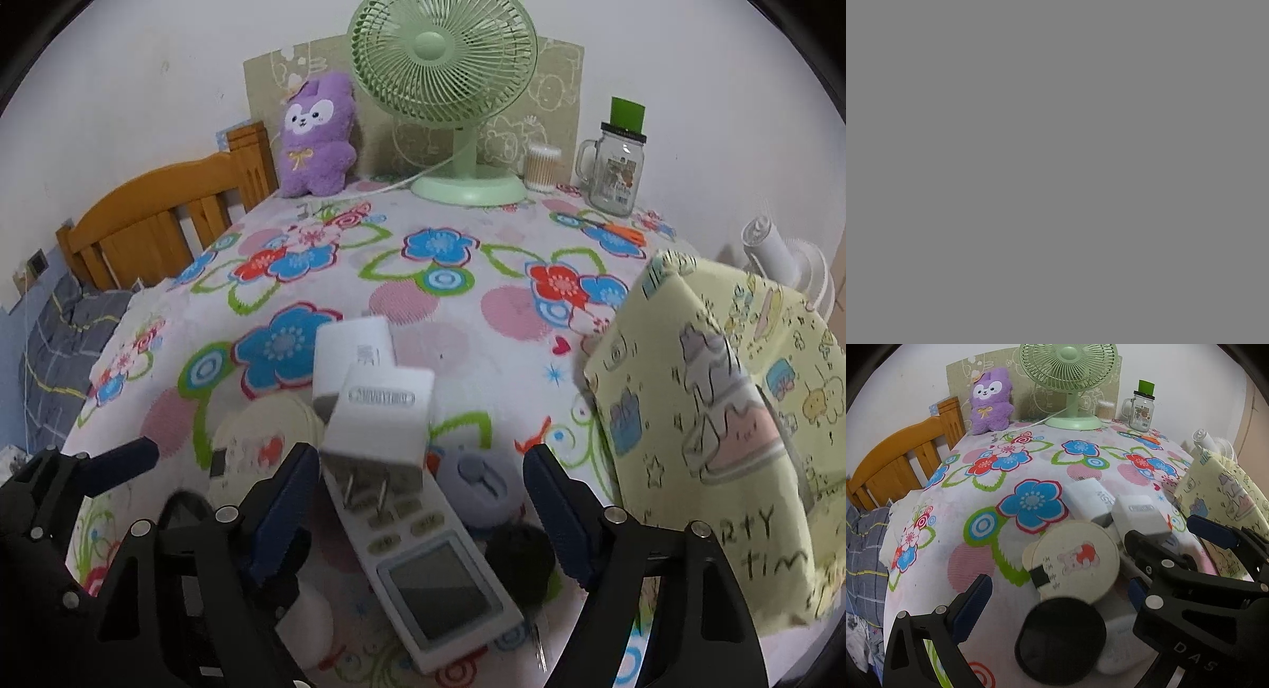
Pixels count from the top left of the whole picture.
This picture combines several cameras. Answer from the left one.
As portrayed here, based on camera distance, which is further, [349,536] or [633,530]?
[349,536]

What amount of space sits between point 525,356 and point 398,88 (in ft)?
1.041

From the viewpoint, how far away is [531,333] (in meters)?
0.218

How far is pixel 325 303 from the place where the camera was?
0.250m

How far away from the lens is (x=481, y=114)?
11.23 inches

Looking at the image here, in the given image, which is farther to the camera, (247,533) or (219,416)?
(219,416)

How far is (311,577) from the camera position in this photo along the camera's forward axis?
0.385ft

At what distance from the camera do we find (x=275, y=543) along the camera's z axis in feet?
0.235

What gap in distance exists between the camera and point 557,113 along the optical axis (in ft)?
1.306

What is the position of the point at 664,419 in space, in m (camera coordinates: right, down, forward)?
(0.096, 0.022, 0.100)

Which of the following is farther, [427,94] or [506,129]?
[506,129]

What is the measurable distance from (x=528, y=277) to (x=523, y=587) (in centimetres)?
23.6

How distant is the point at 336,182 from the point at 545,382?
0.436 meters

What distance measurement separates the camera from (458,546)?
0.365ft

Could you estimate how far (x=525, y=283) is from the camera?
25.9cm

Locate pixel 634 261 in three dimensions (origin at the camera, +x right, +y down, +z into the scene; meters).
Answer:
(0.241, -0.114, 0.296)

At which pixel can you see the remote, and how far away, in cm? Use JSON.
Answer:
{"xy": [439, 571], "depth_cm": 10.5}

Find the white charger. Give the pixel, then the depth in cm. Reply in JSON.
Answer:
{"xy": [377, 423], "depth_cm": 12.0}

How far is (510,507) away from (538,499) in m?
0.040
